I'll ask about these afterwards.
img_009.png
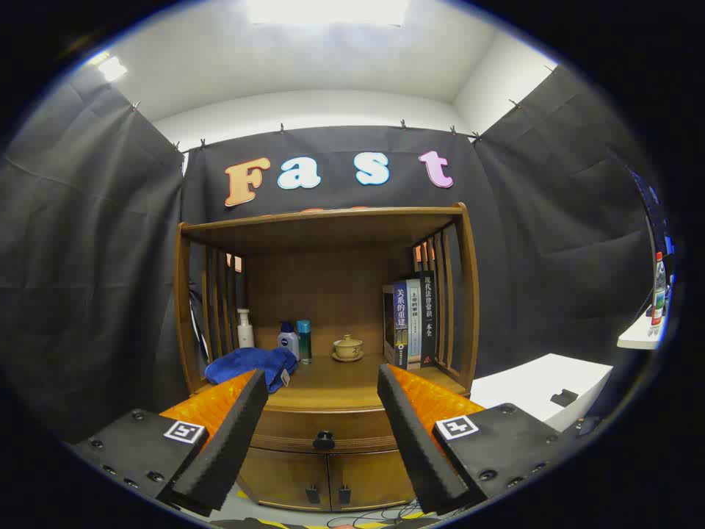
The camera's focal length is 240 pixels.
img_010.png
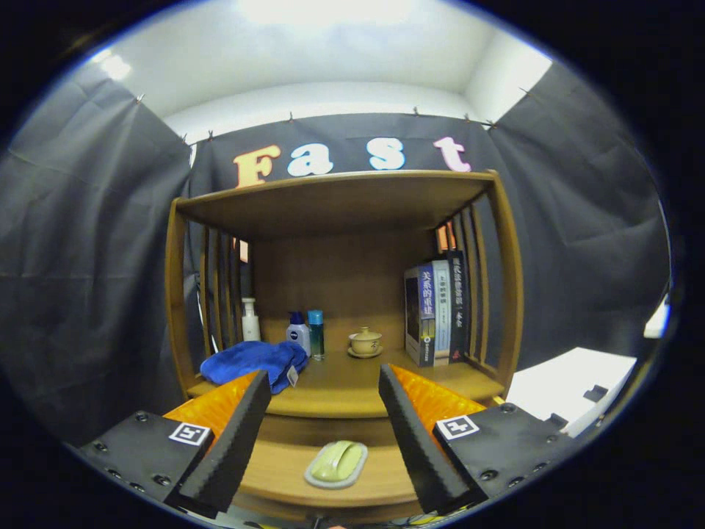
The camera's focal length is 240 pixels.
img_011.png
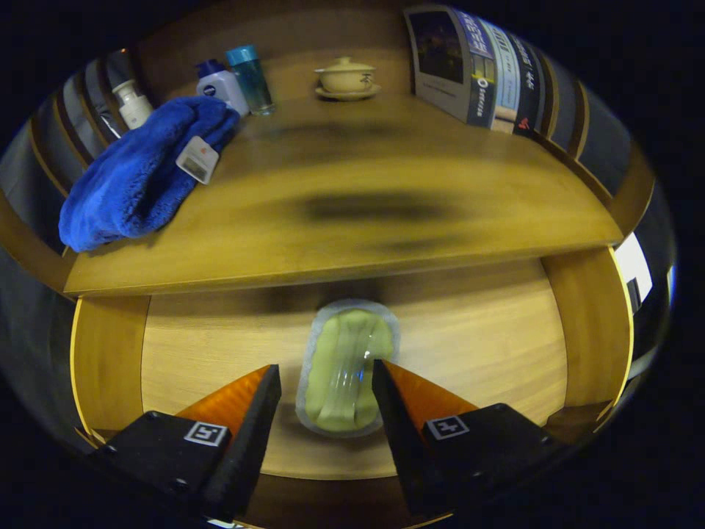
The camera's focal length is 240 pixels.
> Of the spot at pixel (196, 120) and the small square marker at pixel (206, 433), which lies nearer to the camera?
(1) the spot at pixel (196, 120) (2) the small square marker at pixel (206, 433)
2
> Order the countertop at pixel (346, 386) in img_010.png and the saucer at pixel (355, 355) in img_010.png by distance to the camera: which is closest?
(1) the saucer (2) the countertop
2
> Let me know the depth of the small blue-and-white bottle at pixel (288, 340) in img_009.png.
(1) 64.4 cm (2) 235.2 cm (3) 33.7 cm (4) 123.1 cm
1
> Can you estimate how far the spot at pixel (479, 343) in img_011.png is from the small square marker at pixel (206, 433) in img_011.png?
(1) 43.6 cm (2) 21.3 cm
2
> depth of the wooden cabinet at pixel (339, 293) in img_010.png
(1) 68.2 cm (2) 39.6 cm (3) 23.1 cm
1
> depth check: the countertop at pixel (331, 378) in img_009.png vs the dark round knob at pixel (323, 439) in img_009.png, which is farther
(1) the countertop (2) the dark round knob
1
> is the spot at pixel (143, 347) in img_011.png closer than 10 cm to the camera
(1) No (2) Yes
1
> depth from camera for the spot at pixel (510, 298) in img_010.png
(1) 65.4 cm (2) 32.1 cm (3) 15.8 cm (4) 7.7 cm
2
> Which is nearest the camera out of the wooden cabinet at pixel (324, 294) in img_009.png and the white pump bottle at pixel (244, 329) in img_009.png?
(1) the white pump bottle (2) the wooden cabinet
1
